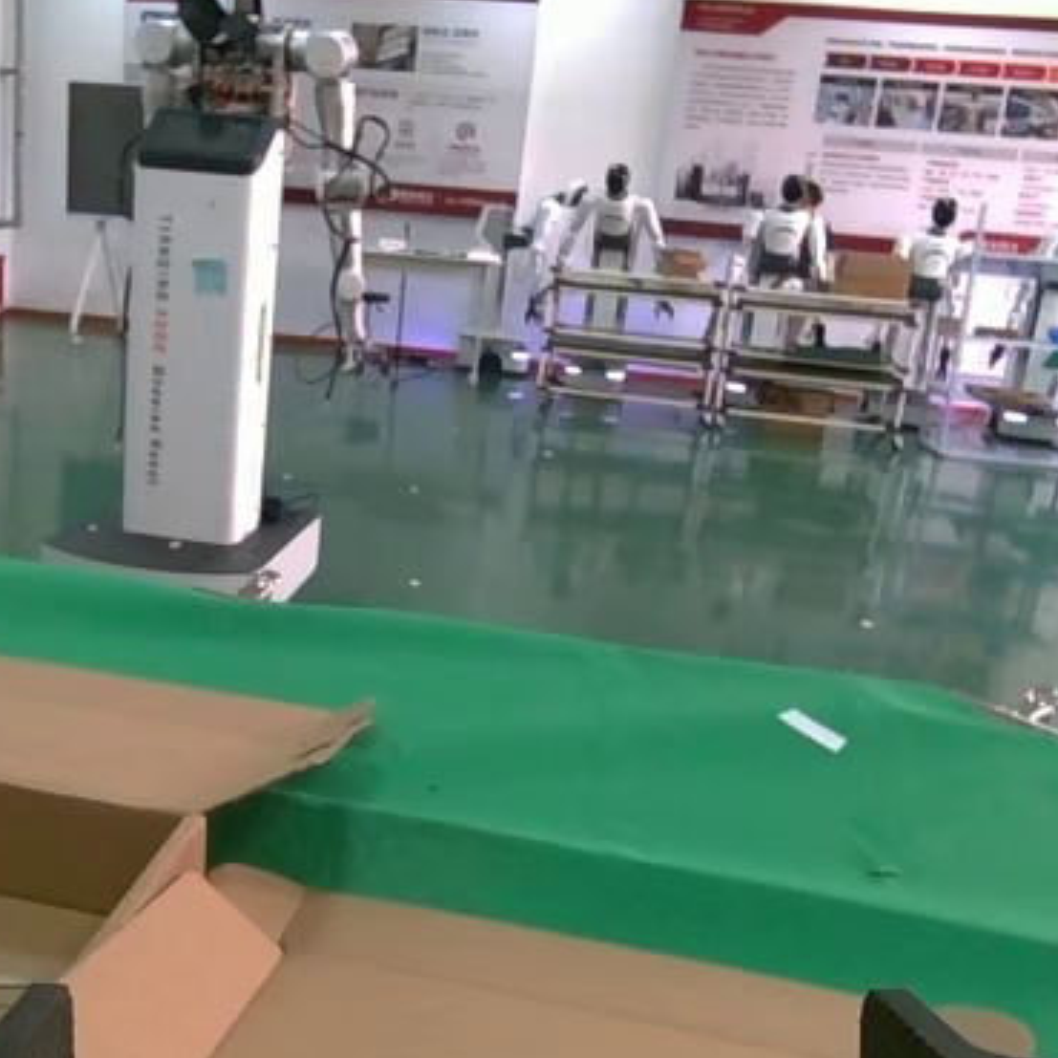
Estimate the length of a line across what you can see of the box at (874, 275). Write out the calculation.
Actual size ≈ 36.4 cm
Endpoints: (837, 271), (911, 280)
Apparent size = √((911 − 837)² + (280 − 271)²) = 75 px
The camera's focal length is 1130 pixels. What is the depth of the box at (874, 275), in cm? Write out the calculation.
Depth = focal length × actual size / apparent size = 1130 × 36.4 / 75 = 548.4 cm
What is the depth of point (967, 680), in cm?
288.4
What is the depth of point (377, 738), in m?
0.62
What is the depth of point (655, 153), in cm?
612.5
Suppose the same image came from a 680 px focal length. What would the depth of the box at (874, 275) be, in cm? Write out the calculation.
Depth = focal length × actual size / apparent size = 680 × 36.4 / 75 = 330.0 cm
